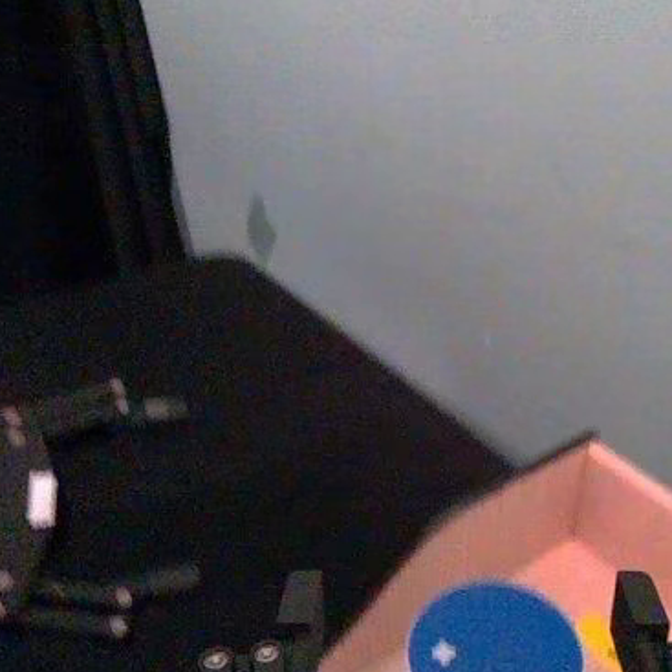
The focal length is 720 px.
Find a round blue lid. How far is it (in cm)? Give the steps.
Pixel: (495, 654)
Endpoints: (409, 656), (581, 656)
Size in the image = 581 - 409 = 172 px
Real size ~ 5.0 cm
Depth = focal length * real size / size in the image = 720 * 5.0 / 172 = 20.9 cm
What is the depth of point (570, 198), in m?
0.382
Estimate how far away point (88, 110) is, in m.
0.771
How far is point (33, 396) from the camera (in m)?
0.556
